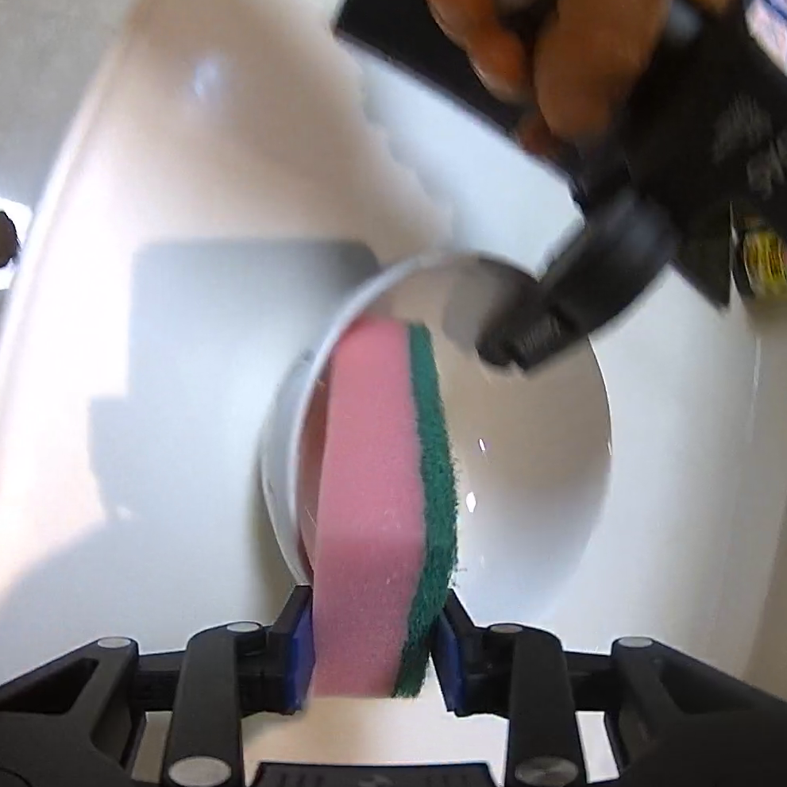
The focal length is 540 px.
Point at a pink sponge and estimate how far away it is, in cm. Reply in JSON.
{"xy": [370, 518], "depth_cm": 11.9}
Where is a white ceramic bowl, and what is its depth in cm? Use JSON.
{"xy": [529, 439], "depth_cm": 22.5}
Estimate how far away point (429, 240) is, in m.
0.225
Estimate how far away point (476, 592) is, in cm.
23.4
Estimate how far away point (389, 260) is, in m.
0.216
